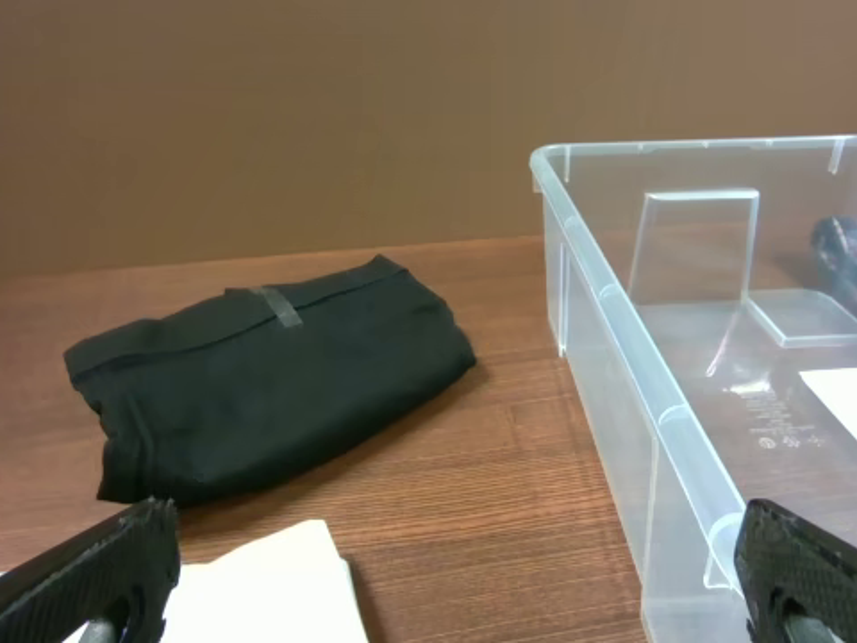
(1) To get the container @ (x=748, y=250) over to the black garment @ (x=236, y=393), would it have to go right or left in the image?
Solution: left
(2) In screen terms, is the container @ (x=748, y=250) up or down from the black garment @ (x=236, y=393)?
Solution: up
